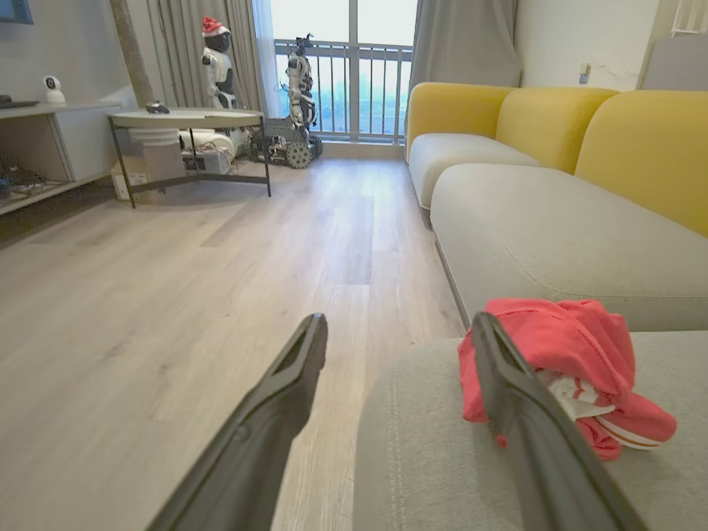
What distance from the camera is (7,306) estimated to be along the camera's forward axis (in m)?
1.25

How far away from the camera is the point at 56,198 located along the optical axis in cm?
229.9

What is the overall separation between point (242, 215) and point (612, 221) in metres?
1.70

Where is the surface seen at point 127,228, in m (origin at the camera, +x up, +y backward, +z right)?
(0.170, -1.849, -1.055)

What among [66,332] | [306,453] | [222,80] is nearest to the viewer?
[306,453]

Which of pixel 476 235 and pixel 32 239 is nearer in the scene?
pixel 476 235

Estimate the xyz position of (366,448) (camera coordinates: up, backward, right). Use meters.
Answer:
(-0.185, -0.373, 0.014)

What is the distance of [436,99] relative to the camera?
2604 millimetres

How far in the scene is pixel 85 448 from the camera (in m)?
0.76

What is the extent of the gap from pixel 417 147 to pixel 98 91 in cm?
208.3

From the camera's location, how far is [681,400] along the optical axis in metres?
0.33

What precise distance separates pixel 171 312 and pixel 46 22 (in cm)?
213.0

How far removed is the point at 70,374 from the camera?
0.95m

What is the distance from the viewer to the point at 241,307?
3.982ft

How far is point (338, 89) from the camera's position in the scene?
3644mm

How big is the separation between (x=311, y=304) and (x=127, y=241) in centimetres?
100.1

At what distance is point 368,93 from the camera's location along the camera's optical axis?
142.84 inches

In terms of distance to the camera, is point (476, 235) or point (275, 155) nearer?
point (476, 235)

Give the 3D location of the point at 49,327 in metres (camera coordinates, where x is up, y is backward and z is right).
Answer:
(-0.176, -1.135, -0.865)

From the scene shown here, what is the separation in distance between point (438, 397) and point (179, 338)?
2.932 ft

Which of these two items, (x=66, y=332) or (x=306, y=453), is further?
(x=66, y=332)

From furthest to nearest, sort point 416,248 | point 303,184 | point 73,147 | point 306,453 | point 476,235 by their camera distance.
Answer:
point 303,184 > point 73,147 > point 416,248 > point 476,235 > point 306,453

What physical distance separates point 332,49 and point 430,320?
3.25 m
